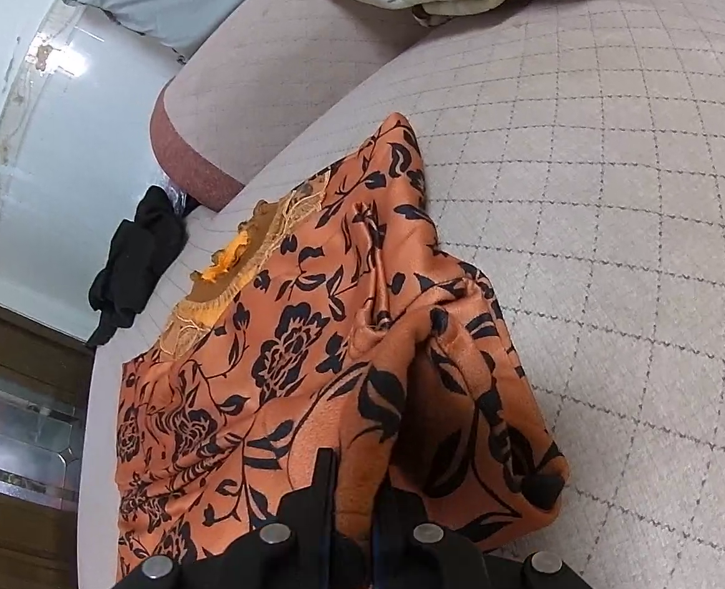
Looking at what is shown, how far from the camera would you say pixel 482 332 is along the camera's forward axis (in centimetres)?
16.4

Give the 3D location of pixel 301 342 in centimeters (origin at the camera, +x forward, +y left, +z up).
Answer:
(24.3, 3.9, -3.1)

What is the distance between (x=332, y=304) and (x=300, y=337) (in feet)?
0.101

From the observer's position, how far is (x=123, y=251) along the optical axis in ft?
1.969

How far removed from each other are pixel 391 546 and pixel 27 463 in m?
1.259

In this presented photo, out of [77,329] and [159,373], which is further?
[77,329]

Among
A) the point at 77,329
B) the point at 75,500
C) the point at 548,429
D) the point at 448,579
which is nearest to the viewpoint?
the point at 448,579

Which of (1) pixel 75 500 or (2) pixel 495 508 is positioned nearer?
(2) pixel 495 508

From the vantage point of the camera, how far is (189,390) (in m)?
0.294

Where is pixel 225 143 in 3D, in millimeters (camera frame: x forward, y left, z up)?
(544, 209, 244)

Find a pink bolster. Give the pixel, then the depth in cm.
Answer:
(246,85), 49.4 cm

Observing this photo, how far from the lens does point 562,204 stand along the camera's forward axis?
0.185m

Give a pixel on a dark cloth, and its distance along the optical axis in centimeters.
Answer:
[139,254], 58.5 centimeters

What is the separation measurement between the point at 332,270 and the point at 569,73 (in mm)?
236

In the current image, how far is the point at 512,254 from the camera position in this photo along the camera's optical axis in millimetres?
192

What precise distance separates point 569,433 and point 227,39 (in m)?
0.645

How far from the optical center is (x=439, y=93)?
1.046 ft

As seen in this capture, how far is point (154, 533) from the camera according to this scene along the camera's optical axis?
26.9 cm

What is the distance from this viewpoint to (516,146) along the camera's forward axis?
225mm

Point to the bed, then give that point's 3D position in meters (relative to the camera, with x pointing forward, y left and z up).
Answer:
[651, 228], at (0.144, -0.137, 0.038)
